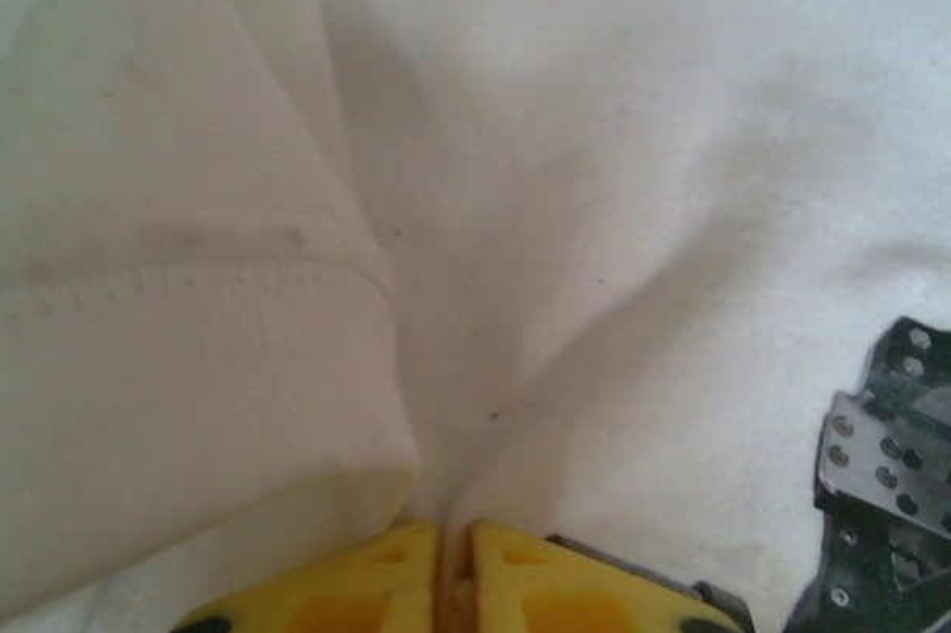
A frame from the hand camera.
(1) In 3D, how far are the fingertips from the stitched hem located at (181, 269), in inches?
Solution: 2.2 in
